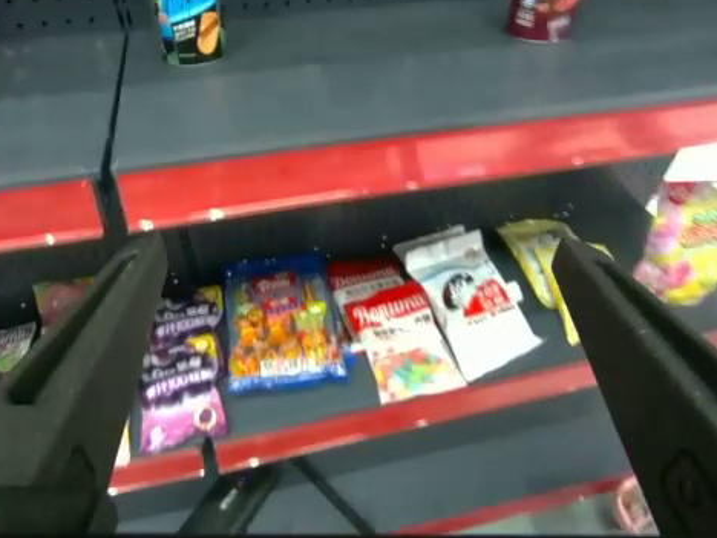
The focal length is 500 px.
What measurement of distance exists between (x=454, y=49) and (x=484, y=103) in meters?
0.122

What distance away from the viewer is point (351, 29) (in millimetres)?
533

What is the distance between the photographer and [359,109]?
39.9cm

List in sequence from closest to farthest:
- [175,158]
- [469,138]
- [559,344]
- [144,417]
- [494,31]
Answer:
[175,158]
[469,138]
[494,31]
[144,417]
[559,344]

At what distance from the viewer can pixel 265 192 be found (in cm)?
36.0

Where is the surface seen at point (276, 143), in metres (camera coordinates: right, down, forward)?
(-0.059, -0.090, 0.357)

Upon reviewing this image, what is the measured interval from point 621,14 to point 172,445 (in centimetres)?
71.9

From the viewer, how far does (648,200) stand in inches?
37.63

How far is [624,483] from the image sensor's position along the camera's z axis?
38.27 inches

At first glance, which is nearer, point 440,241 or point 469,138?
point 469,138

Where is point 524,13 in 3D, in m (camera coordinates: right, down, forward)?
(0.164, -0.252, 0.505)

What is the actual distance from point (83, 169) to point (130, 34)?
0.267m

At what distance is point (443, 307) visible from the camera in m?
0.723

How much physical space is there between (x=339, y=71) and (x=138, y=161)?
8.20 inches

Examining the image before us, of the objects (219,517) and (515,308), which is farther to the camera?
(219,517)

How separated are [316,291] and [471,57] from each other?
39.0 centimetres

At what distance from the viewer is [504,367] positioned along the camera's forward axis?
2.309ft

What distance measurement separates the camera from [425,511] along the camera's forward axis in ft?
3.035

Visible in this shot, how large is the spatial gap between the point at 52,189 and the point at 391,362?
0.468m

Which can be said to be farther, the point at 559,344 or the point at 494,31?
the point at 559,344

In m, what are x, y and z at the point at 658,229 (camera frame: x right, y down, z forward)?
(0.425, -0.056, 0.735)

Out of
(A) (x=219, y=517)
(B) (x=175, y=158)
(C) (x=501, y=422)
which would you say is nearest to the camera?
(B) (x=175, y=158)

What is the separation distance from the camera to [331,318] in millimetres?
726
